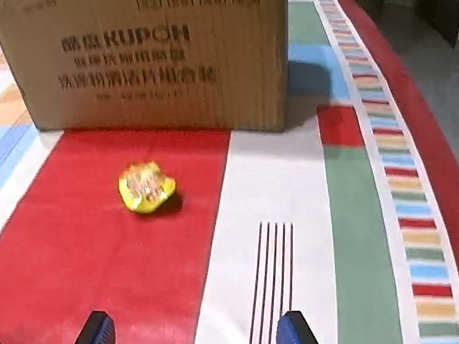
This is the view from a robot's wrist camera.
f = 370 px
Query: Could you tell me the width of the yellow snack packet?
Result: about 1.3 inches
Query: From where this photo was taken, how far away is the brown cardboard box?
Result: about 9.1 inches
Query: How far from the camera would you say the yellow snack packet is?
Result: about 9.3 inches
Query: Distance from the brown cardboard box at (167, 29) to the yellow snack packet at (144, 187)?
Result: about 4.4 inches
